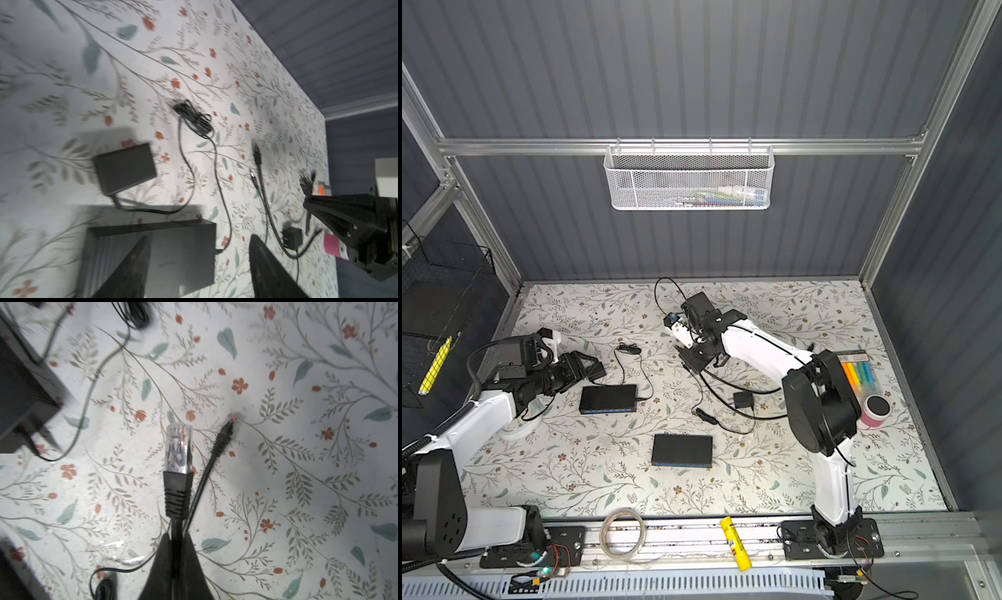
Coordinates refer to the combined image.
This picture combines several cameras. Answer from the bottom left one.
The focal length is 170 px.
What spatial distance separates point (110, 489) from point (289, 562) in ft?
0.67

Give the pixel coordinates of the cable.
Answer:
(177,529)

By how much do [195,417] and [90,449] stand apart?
0.12 meters

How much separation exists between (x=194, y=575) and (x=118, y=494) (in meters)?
0.13

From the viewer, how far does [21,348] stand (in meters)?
0.15

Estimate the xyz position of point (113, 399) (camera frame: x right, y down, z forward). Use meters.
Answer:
(-0.090, -0.052, 0.166)

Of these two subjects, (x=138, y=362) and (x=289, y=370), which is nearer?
(x=138, y=362)

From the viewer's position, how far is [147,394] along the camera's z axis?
6.74 inches

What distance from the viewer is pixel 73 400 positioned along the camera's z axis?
160 millimetres

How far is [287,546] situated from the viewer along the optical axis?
0.645 ft

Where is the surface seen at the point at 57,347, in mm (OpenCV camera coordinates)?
(-149, -103, 156)

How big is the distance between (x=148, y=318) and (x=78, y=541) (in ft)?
0.75

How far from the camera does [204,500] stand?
0.598ft

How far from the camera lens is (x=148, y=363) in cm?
17.1

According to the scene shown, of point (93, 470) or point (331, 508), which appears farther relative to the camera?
point (331, 508)

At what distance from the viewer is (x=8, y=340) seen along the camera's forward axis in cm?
14.8

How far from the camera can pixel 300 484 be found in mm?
198
